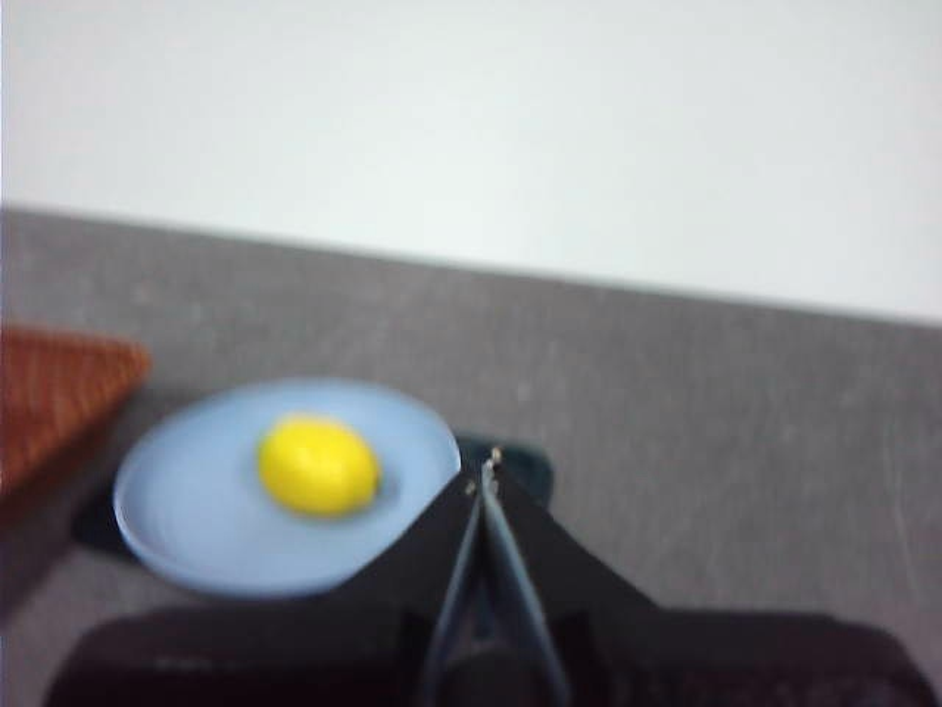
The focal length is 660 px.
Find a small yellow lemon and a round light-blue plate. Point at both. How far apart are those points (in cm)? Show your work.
Small yellow lemon: at (320, 466), depth ≈ 37.4 cm
Round light-blue plate: at (178, 508), depth ≈ 39.3 cm
Gap in the image plane ≈ 9.2 cm
Depth gap = 39.3 - 37.4 = 1.9 cm
Straight-line distance = √(gap in the image plane² + depth gap²) = √(9.2² + 1.9²) = 9.4 cm
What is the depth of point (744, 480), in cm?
46.8
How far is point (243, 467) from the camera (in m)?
0.433
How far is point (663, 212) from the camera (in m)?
0.730
